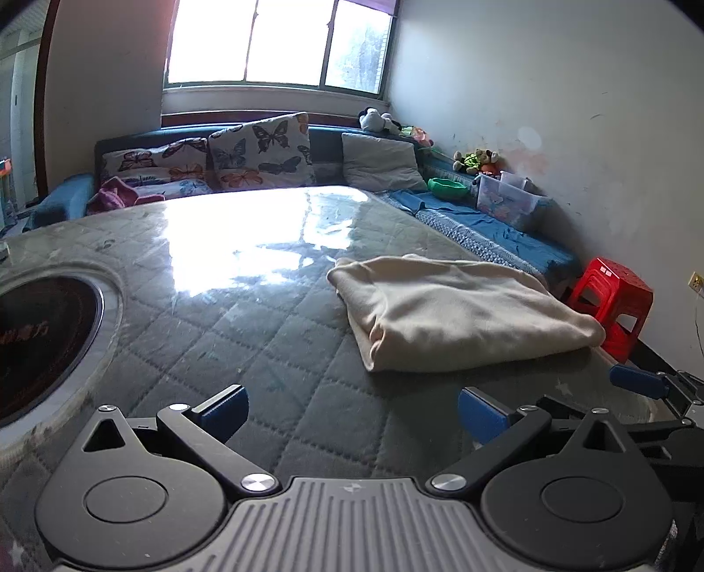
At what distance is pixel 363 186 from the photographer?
1.996 meters

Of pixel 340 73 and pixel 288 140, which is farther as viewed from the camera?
pixel 340 73

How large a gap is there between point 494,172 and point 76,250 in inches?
92.62

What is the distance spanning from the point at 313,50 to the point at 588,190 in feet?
8.138

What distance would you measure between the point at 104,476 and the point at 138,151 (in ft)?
6.166

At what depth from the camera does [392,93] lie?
2.676 metres

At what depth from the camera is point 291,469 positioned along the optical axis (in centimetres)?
16.8

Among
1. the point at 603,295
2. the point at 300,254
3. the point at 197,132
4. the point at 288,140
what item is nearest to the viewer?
the point at 300,254

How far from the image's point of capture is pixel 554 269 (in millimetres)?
1398

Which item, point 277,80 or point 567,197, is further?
point 277,80

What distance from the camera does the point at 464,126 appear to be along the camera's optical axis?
216.5 centimetres

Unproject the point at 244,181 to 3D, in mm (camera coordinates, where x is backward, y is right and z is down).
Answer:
(-1655, -614, -714)

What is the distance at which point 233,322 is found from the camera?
26.4 centimetres

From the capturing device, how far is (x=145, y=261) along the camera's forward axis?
12.94 inches

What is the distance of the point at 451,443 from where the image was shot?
0.651ft

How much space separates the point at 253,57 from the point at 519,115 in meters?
2.130

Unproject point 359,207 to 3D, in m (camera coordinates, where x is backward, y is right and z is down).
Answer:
(-0.583, 0.009, -0.187)

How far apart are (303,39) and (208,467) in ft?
10.380

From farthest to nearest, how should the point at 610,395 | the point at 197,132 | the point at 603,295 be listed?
1. the point at 197,132
2. the point at 603,295
3. the point at 610,395

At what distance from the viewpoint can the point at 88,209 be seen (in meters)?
1.058

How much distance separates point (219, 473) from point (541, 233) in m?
2.229

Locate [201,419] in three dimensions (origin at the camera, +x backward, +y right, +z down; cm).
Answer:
(-9.7, -5.2, 3.7)

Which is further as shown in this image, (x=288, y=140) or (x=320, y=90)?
(x=320, y=90)
